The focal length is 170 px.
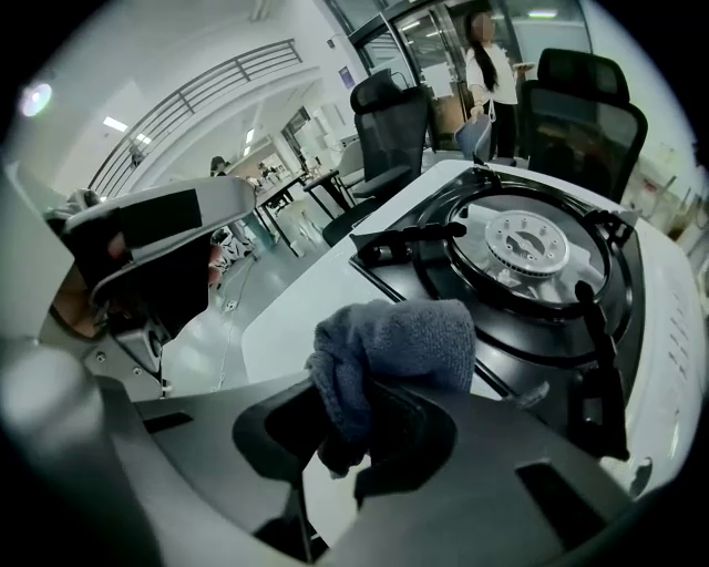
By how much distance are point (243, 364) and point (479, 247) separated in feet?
5.925

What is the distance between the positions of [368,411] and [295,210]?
7.682 feet

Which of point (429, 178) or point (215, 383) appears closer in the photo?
point (429, 178)

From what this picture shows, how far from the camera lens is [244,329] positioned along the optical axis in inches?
63.70

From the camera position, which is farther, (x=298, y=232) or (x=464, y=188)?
(x=298, y=232)

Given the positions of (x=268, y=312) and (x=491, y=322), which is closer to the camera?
(x=491, y=322)

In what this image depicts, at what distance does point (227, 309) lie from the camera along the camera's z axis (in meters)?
2.045

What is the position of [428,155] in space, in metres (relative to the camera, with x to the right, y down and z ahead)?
(1.405, -2.385, 2.407)

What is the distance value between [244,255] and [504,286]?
11.942 ft

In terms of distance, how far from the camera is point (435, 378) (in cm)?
7.3

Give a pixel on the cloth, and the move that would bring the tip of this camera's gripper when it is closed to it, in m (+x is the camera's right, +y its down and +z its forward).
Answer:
(393,339), offset (0.028, -0.027, -0.027)

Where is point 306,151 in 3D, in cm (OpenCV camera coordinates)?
(-142.2, -440.6, 444.3)

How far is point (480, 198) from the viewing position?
0.409 ft

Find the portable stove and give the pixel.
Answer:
[521,249]

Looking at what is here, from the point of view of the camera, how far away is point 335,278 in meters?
0.270

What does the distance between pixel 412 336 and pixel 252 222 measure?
2.878 m

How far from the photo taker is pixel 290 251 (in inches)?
84.57

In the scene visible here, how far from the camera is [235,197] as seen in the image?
7.7 cm

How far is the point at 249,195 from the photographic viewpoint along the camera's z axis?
0.281ft
